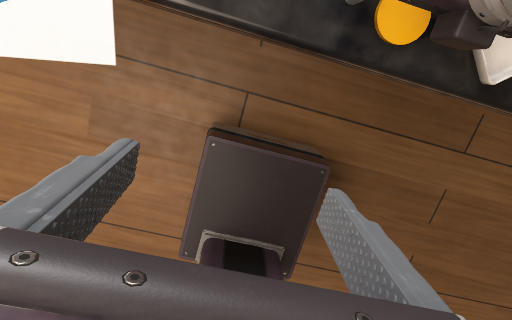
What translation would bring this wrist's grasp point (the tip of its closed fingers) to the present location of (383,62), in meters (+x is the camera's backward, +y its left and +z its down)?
(-0.207, -0.171, -0.135)

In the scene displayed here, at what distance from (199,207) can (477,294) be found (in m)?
1.383

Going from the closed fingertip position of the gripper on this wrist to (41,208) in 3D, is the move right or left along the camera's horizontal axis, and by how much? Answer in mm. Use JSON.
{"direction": "left", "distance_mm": 50}

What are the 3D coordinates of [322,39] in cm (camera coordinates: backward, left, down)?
(-38.0, -8.0, -14.5)

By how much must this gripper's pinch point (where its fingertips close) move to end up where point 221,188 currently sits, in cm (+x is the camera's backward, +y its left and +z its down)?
(-78.6, 9.3, 7.4)

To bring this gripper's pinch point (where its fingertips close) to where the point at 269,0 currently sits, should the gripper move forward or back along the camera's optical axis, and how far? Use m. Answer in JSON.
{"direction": "forward", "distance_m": 0.178}

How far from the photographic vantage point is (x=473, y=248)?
54.57 inches

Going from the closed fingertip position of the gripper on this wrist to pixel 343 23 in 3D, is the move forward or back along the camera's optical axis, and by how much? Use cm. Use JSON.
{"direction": "forward", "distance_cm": 19.0}

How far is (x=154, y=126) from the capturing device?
1142 millimetres

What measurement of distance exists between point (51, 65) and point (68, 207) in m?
1.193

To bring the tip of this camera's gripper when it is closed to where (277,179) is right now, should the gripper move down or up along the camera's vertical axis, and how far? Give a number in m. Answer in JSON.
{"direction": "down", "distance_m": 0.046}

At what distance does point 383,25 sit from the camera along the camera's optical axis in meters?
0.371

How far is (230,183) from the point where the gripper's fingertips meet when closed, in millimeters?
787

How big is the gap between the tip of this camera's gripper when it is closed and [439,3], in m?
0.208

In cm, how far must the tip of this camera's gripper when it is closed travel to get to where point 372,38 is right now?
29.8

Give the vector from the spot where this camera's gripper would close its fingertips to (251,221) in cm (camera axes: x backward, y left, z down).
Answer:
(-82.7, 0.1, 18.3)

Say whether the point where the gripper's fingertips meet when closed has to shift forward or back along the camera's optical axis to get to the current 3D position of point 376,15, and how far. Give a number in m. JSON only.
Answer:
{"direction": "forward", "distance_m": 0.185}

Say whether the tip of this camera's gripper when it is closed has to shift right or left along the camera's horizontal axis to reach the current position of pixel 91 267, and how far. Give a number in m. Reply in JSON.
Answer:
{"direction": "left", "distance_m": 0.019}

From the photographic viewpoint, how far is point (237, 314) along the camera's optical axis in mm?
62

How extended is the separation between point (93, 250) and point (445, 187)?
1.462 metres
